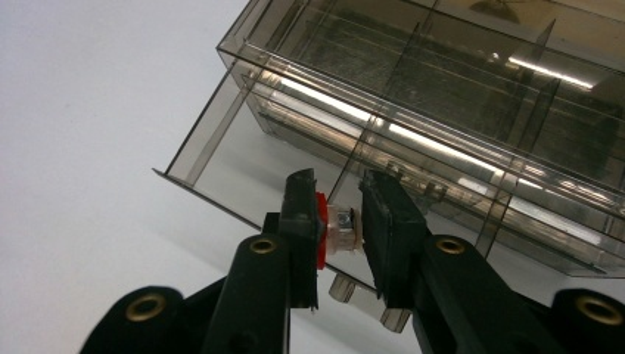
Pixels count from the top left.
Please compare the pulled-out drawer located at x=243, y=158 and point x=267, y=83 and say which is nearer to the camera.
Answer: That would be point x=267, y=83.
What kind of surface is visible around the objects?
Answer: The objects are on a plain, smooth, whitish surface.
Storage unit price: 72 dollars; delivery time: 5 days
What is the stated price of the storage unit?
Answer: 72 dollars
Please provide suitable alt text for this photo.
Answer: A black two-fingered gripper is positioned around a small red and clear object beside a transparent plastic drawer unit.
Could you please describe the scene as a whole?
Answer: Two black gripper fingers reach in from the bottom of the view, with a small red and clear object between their tips. Beyond them is a transparent, smoky-tinted plastic unit with a divided drawer pulled out. The unit rests on a plain, pale surface.
